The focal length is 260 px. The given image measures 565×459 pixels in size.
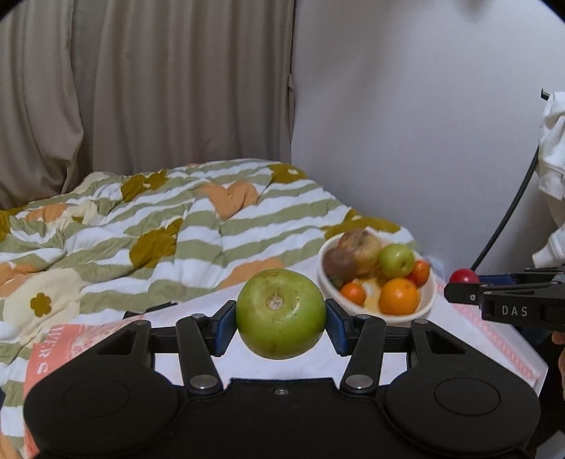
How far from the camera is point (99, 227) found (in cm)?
70.9

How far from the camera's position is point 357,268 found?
1.171 ft

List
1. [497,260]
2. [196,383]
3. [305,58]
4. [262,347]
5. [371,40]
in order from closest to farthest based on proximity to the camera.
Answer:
[196,383] → [262,347] → [497,260] → [371,40] → [305,58]

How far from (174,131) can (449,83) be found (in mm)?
1227

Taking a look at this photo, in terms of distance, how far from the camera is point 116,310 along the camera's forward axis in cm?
50.8

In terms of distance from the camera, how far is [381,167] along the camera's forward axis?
0.954m

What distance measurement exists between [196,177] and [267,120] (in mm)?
614

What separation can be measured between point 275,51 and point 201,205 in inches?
38.65

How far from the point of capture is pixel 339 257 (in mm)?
351

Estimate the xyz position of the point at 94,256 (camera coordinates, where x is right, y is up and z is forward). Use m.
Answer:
(-0.537, -0.031, 0.622)

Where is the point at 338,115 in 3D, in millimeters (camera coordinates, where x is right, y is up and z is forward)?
(253, 579, 1053)

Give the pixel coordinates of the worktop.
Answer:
(199,308)

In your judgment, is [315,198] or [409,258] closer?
[409,258]

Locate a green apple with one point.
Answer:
(280,314)

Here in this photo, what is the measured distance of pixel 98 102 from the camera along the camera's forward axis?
842 mm

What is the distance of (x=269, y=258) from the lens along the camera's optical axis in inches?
26.01

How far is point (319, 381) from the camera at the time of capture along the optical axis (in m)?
0.063

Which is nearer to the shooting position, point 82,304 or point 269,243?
point 82,304

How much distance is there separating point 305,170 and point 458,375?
140.5cm
